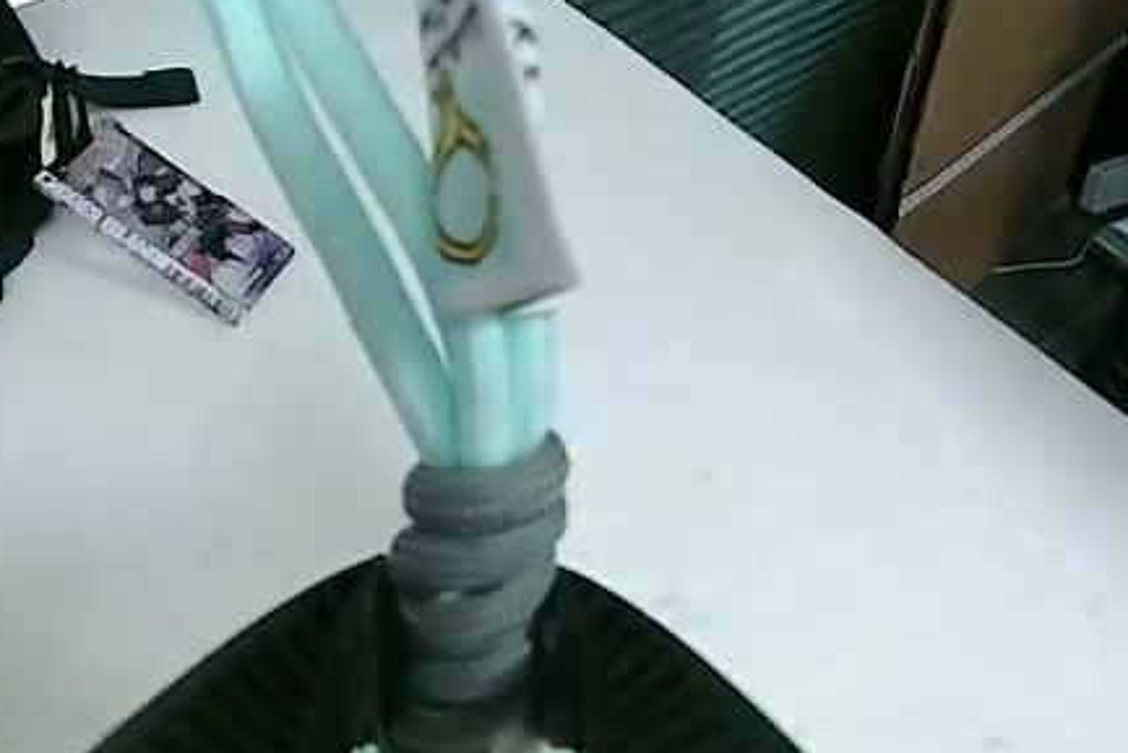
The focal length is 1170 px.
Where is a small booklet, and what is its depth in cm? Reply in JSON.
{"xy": [121, 183], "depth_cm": 52.6}
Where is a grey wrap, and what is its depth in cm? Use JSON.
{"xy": [472, 566], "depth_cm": 12.4}
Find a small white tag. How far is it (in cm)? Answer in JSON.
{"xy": [501, 248], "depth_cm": 11.7}
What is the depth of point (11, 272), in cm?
52.1
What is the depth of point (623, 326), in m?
0.533
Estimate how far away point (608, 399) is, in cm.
50.7
